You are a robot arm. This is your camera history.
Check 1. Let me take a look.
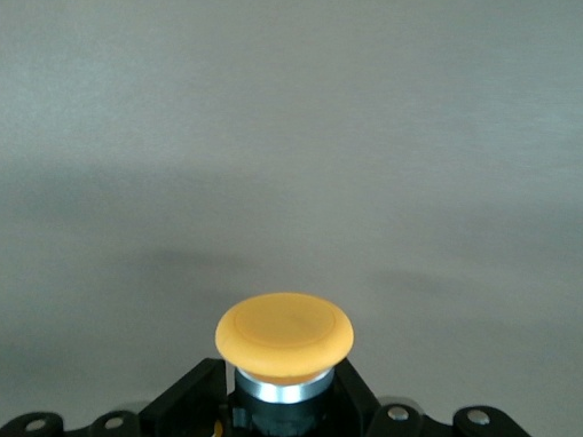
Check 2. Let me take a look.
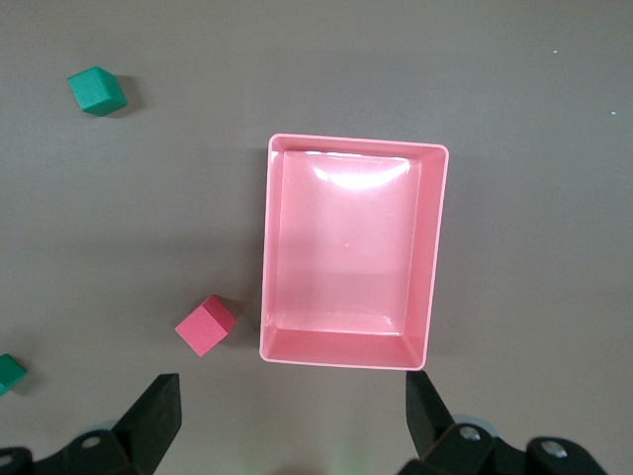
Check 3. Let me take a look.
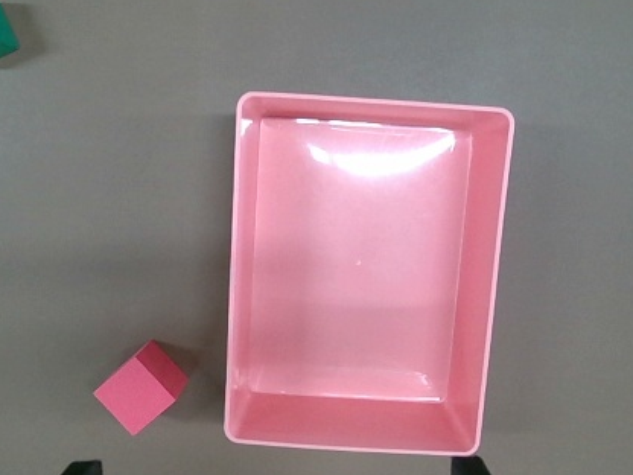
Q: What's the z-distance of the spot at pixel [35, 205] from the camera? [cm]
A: 62.0
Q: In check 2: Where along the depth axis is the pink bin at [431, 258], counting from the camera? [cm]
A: 54.7
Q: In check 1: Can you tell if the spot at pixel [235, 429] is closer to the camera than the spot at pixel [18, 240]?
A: Yes
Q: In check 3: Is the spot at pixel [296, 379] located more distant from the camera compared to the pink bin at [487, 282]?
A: Yes
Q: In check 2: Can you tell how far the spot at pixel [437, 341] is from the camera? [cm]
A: 64.8
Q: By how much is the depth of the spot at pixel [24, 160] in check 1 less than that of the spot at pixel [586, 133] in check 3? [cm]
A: 35.6
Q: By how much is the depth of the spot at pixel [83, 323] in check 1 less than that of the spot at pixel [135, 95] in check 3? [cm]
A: 34.7
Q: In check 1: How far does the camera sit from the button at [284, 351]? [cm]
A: 12.0
